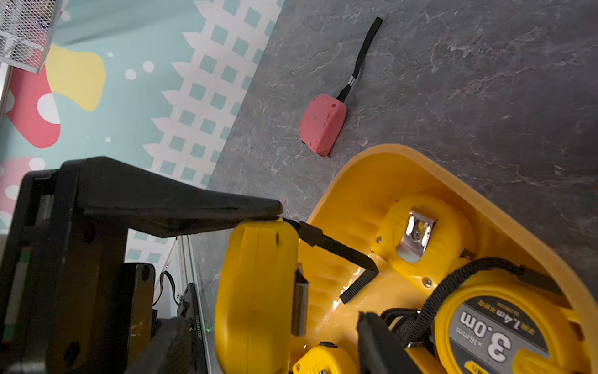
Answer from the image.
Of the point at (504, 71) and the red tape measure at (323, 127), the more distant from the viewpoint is the red tape measure at (323, 127).
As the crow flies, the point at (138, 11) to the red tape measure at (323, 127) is 0.440 meters.
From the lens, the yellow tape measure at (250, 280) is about 0.111 meters away.
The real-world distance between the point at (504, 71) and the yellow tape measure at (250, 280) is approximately 0.218 meters.
